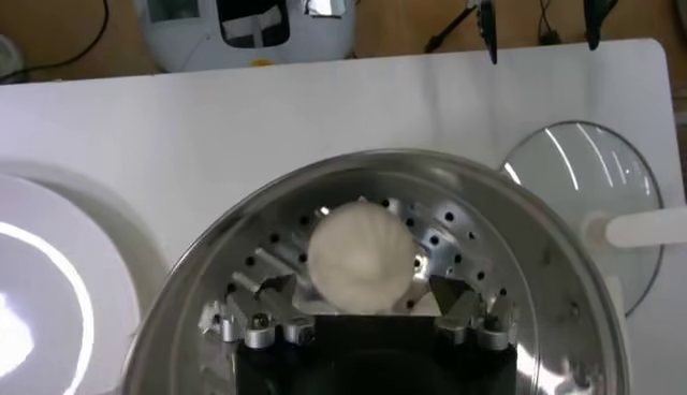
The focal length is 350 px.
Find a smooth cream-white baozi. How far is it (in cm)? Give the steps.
Location: (361, 255)
Endpoints: (322, 219), (401, 297)
Apparent span = sqrt((401 - 322)^2 + (297 - 219)^2) = 111 px
True span ≈ 7.4 cm
Distance from the camera = focal length * true span / apparent span = 350 * 7.4 / 111 = 23.3 cm
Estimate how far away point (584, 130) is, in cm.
48.4
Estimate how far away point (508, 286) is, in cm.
28.5
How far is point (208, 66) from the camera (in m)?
0.864
